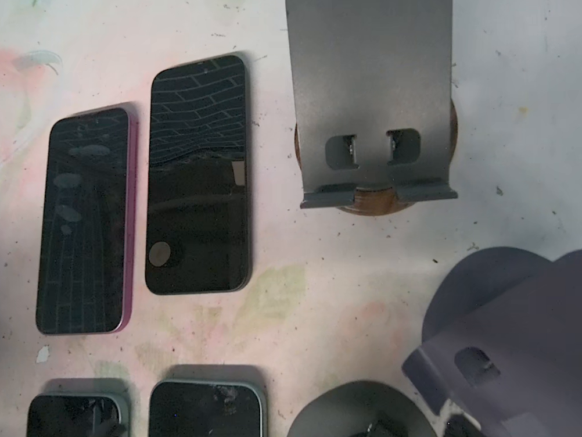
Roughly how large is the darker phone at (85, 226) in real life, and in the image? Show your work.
Actual size ≈ 14.8 cm
Edge pixels: (82, 333), (90, 112)
Size in the image = √((90 − 82)² + (333 − 112)²) = 221 px
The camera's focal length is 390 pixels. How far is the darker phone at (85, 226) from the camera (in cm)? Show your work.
Depth = focal length × actual size / size in the image = 390 × 14.8 / 221 = 26.1 cm
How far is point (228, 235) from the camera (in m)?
0.246
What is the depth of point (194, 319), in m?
0.247
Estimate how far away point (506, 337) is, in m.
0.145
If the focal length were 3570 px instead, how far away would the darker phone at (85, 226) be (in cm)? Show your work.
Depth = focal length × actual size / size in the image = 3570 × 14.8 / 221 = 239.1 cm
